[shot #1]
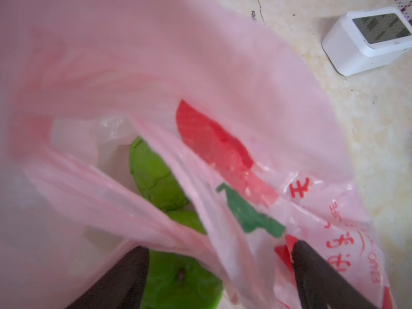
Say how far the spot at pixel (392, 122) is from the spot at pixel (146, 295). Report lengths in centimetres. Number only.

40.2

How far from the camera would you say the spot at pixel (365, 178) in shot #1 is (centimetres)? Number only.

23.1

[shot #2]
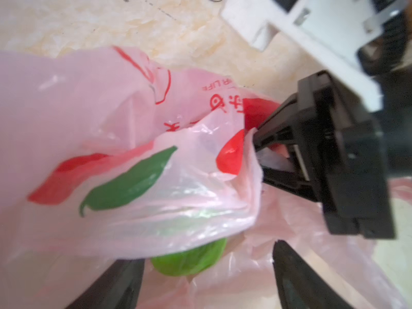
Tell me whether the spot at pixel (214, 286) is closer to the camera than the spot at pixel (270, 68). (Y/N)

Y

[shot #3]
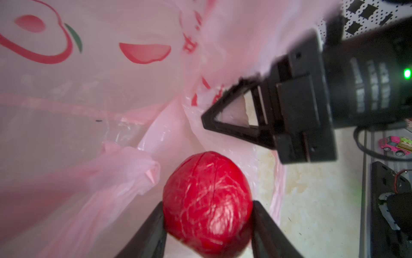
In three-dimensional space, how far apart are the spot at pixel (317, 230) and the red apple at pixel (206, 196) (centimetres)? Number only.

26.2

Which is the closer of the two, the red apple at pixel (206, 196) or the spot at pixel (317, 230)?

red apple at pixel (206, 196)

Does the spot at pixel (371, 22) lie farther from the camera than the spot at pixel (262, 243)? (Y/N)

Y

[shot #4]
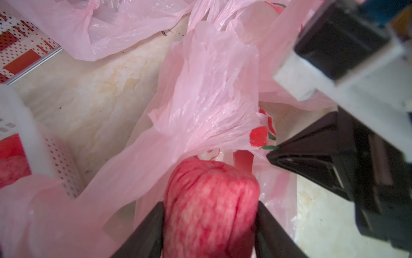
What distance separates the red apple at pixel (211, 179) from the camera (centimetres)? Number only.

7.6

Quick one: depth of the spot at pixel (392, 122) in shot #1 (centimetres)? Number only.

26.8

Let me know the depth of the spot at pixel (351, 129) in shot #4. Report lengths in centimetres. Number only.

10.5

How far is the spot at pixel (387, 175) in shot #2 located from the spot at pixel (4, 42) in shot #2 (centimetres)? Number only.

45.9

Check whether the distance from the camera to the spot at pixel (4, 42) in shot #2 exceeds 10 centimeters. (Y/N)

Y

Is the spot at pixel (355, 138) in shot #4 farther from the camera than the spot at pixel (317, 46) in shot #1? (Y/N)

N

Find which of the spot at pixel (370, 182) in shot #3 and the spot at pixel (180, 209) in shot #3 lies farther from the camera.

spot at pixel (370, 182) in shot #3

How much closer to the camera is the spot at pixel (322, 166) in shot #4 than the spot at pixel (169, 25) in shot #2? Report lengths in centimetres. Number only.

15.5

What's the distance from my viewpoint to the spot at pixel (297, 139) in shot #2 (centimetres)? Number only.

10.4

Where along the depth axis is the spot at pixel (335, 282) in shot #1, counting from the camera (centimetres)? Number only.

6.1

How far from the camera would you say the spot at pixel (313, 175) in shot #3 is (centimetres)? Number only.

27.7

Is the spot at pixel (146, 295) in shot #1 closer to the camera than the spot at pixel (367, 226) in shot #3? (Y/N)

Y

